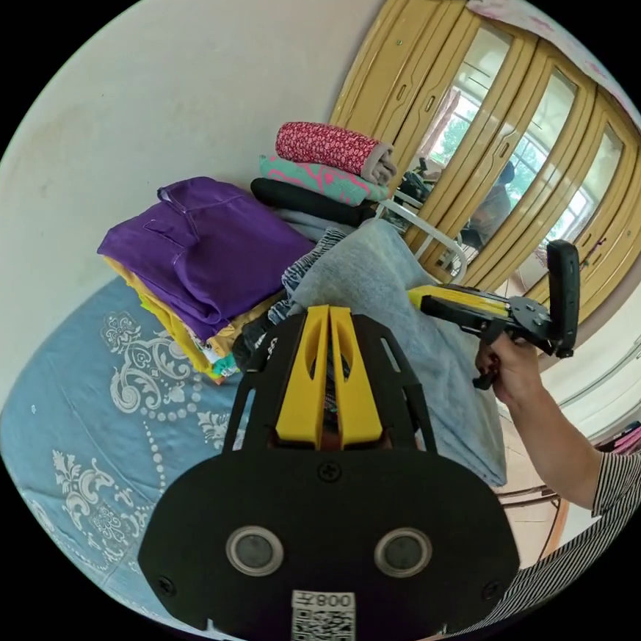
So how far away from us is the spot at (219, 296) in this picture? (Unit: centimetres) around 25 centimetres
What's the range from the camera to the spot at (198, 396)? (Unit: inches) around 15 inches
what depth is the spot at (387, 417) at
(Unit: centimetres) around 7 centimetres
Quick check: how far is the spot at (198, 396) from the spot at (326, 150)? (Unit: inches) around 28 inches
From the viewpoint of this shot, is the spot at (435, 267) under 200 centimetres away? yes
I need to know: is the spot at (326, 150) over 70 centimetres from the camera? no
